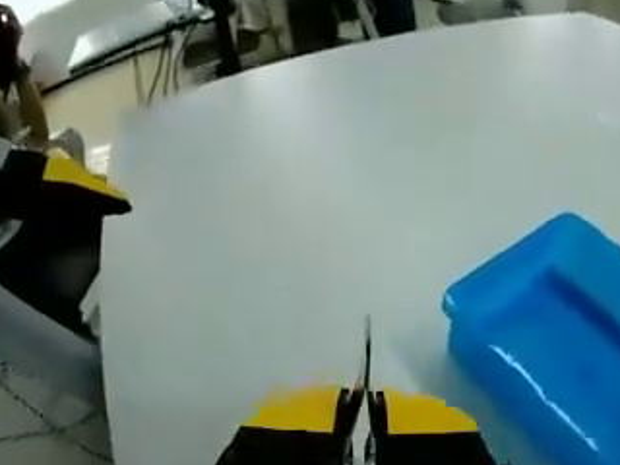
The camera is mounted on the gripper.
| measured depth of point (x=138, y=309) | 30.6 cm. |
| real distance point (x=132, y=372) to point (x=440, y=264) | 23.8 cm. |
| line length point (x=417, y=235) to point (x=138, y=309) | 23.1 cm. |
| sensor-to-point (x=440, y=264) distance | 29.4 cm. |
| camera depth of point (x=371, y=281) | 29.4 cm. |
